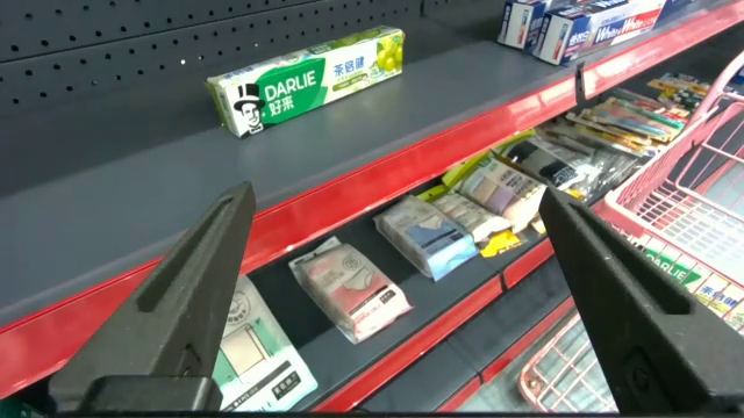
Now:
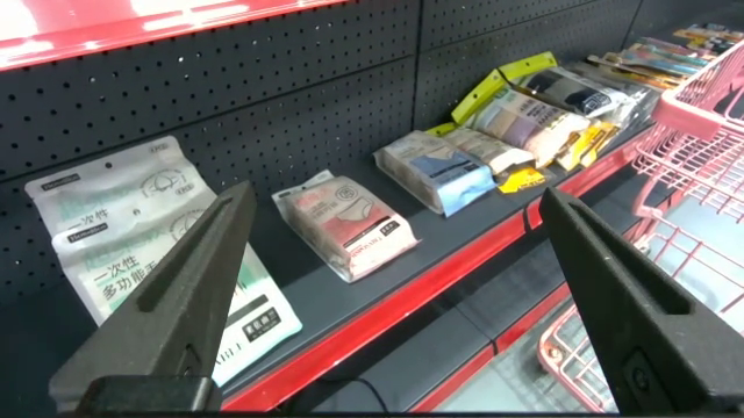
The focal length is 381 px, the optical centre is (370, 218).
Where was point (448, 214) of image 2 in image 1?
[436, 279]
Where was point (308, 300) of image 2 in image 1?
[321, 360]
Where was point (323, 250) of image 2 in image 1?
[333, 314]
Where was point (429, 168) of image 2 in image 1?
[421, 239]
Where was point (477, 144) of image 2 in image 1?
[462, 212]
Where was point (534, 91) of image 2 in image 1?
[513, 160]
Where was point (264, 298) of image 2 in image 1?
[287, 364]
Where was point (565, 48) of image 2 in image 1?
hidden
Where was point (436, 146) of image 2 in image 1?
[427, 215]
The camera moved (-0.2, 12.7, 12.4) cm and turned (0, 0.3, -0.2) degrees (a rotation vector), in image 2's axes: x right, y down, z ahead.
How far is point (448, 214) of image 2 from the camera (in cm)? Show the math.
Match in image 1: (436, 279)
Lens distortion: small
With the camera's turn undone = (436, 279) rotated by (0, -0.3, 0.2) degrees = (434, 279)
Shift in y = 279 - 214 = 65 px
Pixels from centre = 279 - 218 = 61 px
Depth = (focal length · move down - pixels from centre · move ahead) / shift = (381 · 12.7 - 61 · 12.4) / 65 = (4838.7 - 756.4) / 65 = 4082.3 / 65 = 62.8 cm
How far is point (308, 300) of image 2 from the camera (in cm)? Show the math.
Match in image 1: (321, 360)
Lens distortion: small
With the camera's turn undone = (321, 360) rotated by (0, -0.3, 0.2) degrees = (318, 360)
Shift in y = 360 - 300 = 60 px
Pixels from centre = 360 - 218 = 142 px
Depth = (focal length · move down - pixels from centre · move ahead) / shift = (381 · 12.7 - 142 · 12.4) / 60 = (4838.7 - 1760.8) / 60 = 3077.9 / 60 = 51.3 cm
